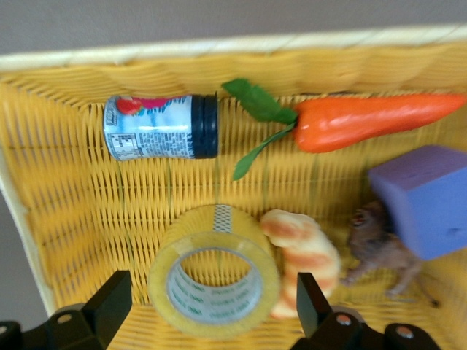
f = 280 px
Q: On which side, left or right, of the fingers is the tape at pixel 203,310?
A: Pretty sure it's left.
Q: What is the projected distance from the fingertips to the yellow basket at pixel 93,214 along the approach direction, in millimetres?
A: 105 millimetres in the pointing direction.
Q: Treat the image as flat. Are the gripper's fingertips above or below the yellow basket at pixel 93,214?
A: In the image, the gripper's fingertips are below the yellow basket at pixel 93,214.
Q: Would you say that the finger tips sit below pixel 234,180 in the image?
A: Yes.
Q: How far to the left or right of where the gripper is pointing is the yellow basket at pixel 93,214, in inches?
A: Probably 4.8 inches left.
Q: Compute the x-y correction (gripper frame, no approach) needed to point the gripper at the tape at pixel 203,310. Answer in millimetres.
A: The gripper should go 18 millimetres left and 76 millimetres down.
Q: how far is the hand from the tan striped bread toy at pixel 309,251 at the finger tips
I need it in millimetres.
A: approx 108 millimetres
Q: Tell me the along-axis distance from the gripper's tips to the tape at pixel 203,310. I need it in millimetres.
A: Approximately 90 millimetres.
